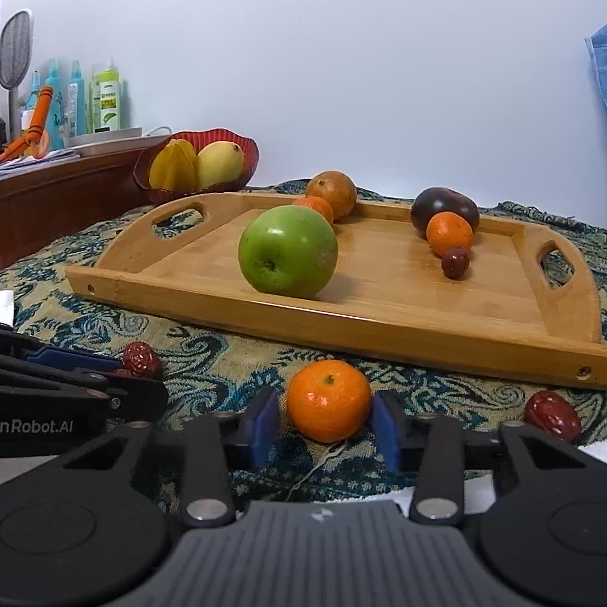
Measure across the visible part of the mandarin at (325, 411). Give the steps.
Real size ≈ 3.7 cm
Opposite edges: (322, 443), (332, 359)
Size in the image = √((332 − 322)² + (443 − 359)²) = 85 px
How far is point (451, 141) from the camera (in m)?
0.694
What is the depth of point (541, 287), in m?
0.260
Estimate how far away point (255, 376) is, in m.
0.201
